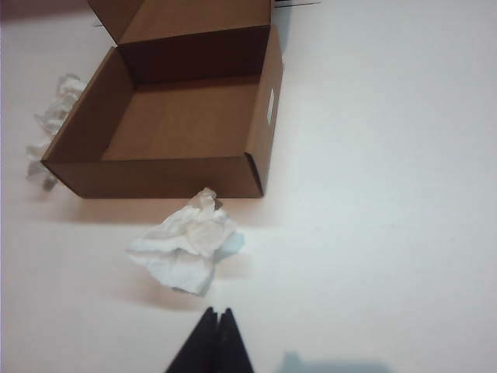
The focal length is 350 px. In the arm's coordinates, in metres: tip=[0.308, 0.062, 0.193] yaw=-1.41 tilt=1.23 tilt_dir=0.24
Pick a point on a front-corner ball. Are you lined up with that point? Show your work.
Front-corner ball: at (186, 245)
Where the gripper would land if lowered straight down: below the picture
Gap right in the picture ~ -0.080 m
Gap up in the picture ~ 0.110 m
Picture right, in the arm's axes = (cos(yaw), sin(yaw)) = (cos(-1.41), sin(-1.41)) = (0.160, -0.987)
Picture up, in the arm's axes = (-sin(yaw), cos(yaw)) = (0.987, 0.160)
Move = gap right * picture right + gap up * picture up = -0.080 * (0.160, -0.987) + 0.110 * (0.987, 0.160) = (0.096, 0.097) m
Target = tip + move = (0.308, 0.062) + (0.096, 0.097) = (0.404, 0.159) m
Distance to move = sqrt(0.096**2 + 0.097**2) = 0.136 m
Lined up (within 0.02 m)? 0.136 >= 0.02, so no
